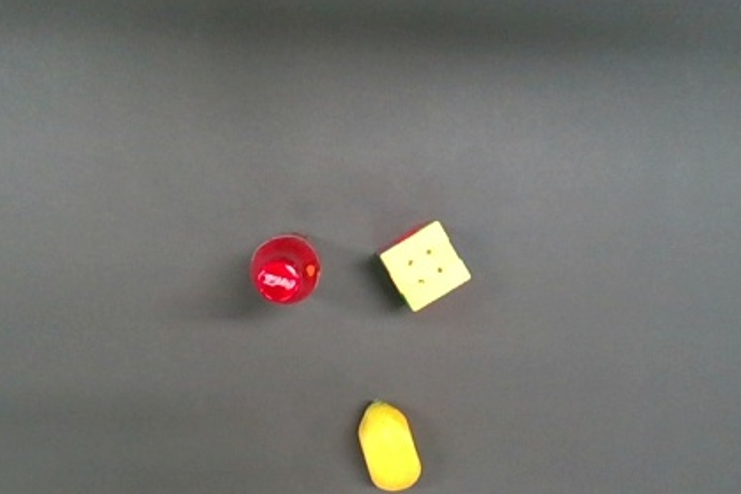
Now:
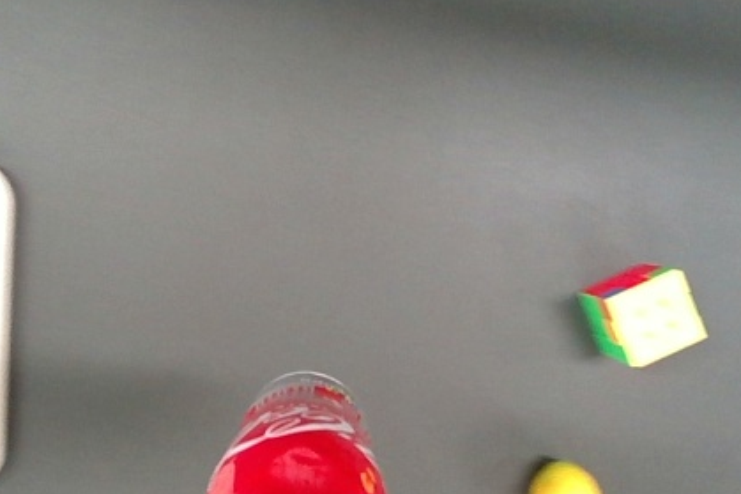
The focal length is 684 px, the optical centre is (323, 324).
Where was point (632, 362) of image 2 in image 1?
[412, 306]
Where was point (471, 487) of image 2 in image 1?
[307, 436]
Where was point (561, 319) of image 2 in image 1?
[365, 276]
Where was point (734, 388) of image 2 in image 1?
[530, 321]
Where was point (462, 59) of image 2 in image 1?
[239, 62]
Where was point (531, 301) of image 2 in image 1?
[333, 265]
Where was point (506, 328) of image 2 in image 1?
[315, 291]
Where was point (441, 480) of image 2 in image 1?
[280, 432]
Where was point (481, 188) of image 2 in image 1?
[274, 171]
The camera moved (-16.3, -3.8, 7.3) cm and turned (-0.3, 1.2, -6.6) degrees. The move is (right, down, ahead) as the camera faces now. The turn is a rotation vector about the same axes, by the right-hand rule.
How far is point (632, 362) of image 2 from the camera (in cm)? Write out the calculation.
Match in image 1: (412, 306)
Lens distortion: small
Corrected for the turn = (412, 306) rotated by (0.3, -1.2, 6.6) degrees = (399, 312)
Shift in x = 399 - 632 = -233 px
Pixels from centre = 399 - 323 = 76 px
Depth = (focal length * move right - pixels from centre * move ahead) / shift = (684 * (-16.3) - 76 * 7.3) / (-233) = (-11149.2 - 554.8) / (-233) = -11704 / (-233) = 50.2 cm
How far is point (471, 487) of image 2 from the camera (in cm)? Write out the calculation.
Match in image 1: (307, 436)
Lens distortion: small
Corrected for the turn = (307, 436) rotated by (0.3, -1.2, 6.6) degrees = (280, 429)
Shift in x = 280 - 471 = -191 px
Pixels from centre = 280 - 323 = -43 px
Depth = (focal length * move right - pixels from centre * move ahead) / shift = (684 * (-16.3) - (-43) * 7.3) / (-191) = (-11149.2 - (-313.9)) / (-191) = -10835.3 / (-191) = 56.7 cm
